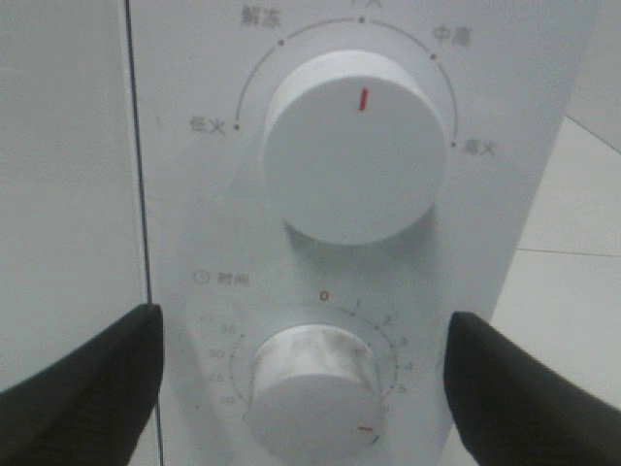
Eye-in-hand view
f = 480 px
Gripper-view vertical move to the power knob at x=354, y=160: Up.
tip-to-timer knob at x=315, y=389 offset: Right 1 millimeter, down 13 millimeters and back 2 millimeters.
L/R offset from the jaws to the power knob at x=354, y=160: Right 8 millimeters.
